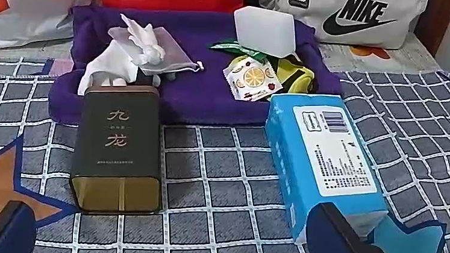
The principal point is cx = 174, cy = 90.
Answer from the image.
where is the blue tissue pack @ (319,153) relative to the camera? answer as x, y, z in m, using x right, y down, z forward.
Answer: 0.144, 0.047, 0.338
